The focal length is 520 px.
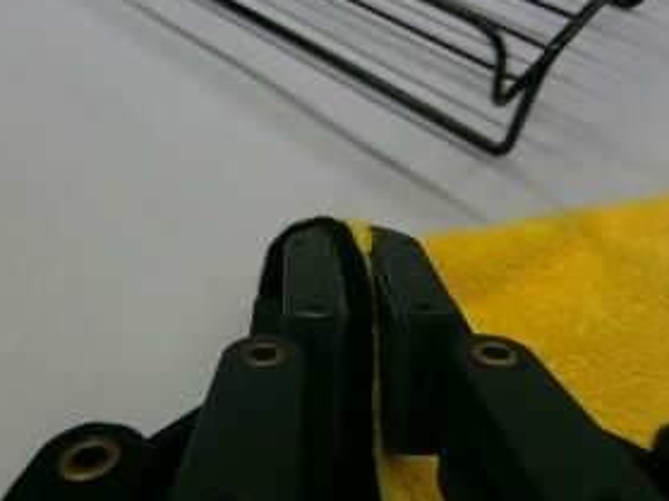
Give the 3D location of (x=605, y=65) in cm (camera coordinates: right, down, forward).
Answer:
(10.4, -7.2, 20.5)

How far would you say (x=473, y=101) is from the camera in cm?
19.5

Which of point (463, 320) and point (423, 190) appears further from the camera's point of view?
point (423, 190)

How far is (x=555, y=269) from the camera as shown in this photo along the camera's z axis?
5.52 inches

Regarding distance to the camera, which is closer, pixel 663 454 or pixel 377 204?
pixel 663 454

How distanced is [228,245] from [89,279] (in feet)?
0.142

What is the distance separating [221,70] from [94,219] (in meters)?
0.080

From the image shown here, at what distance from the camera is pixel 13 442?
129mm

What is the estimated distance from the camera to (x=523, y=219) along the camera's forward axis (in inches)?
6.51

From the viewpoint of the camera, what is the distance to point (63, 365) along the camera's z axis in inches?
5.51

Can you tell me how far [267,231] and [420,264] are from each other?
0.081 meters

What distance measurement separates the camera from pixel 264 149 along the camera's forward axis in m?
0.182

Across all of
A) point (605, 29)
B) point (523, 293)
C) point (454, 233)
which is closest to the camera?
point (523, 293)

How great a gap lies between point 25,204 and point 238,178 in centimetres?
7.2

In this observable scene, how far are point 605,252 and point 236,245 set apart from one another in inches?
4.16

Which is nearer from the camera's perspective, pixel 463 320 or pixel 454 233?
pixel 463 320

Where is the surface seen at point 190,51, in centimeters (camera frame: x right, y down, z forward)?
(-6.0, -8.3, 21.0)

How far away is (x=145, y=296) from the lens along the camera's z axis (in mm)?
151

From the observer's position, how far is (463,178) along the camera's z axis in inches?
6.90

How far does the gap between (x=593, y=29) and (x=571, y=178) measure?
0.083 meters

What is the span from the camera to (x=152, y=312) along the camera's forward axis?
0.149m

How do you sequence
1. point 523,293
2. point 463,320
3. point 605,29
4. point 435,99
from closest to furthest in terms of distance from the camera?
1. point 463,320
2. point 523,293
3. point 435,99
4. point 605,29

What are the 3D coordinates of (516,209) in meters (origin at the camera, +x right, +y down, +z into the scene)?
(0.058, -0.013, 0.169)
